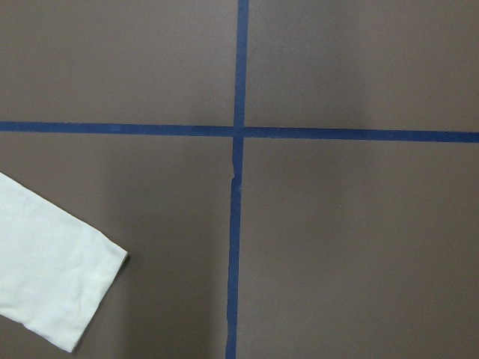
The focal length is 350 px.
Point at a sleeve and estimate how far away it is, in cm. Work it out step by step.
Position in the image: (60, 265)
Opposite edges: (5, 315), (65, 212)
Span in the image = √((65 − 5)² + (315 − 212)²) = 119 px
Physical span ≈ 12.0 cm
Distance = focal length × physical span / span in the image = 350 × 12.0 / 119 = 35.3 cm
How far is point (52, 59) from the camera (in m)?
0.343
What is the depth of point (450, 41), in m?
0.322
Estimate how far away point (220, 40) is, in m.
0.334
